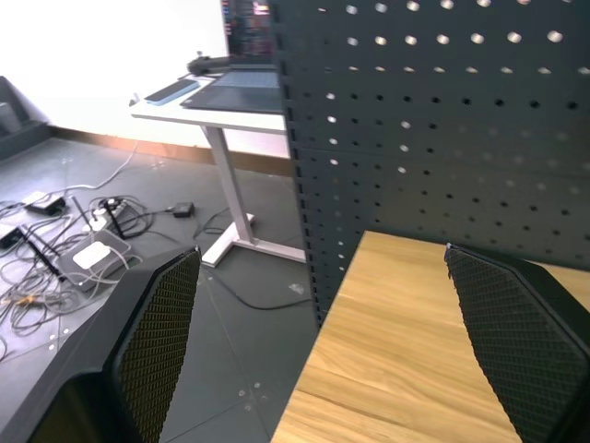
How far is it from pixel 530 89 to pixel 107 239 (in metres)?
1.540

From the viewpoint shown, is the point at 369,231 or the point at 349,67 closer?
the point at 349,67

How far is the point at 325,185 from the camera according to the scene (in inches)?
17.55

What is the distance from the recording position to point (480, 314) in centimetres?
8.9

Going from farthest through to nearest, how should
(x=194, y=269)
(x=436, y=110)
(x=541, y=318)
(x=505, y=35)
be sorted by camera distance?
1. (x=436, y=110)
2. (x=505, y=35)
3. (x=194, y=269)
4. (x=541, y=318)

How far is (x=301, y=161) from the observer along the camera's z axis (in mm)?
447

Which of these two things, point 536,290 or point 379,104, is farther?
point 379,104

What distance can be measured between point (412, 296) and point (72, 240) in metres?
1.583

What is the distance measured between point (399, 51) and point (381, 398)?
289 millimetres

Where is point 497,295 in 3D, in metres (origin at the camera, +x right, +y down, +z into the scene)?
(0.046, 0.016, 0.081)

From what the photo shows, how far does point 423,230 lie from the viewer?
0.411m

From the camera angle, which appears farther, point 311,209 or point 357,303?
point 311,209

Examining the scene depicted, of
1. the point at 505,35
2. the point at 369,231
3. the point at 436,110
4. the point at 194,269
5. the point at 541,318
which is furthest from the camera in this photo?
the point at 369,231

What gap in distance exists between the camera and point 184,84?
3.326ft

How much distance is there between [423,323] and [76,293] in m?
1.367

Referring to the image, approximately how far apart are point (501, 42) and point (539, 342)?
28.0cm

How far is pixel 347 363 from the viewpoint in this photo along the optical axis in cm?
31.5

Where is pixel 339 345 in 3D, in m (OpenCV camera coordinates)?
(0.040, 0.111, 0.328)

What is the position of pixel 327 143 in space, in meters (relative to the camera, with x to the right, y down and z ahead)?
(0.037, -0.090, 0.412)

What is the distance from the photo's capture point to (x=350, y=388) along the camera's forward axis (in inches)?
11.71

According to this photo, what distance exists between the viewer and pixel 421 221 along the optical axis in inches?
15.95

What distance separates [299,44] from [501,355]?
34.8cm

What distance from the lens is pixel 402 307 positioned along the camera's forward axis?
1.147 feet
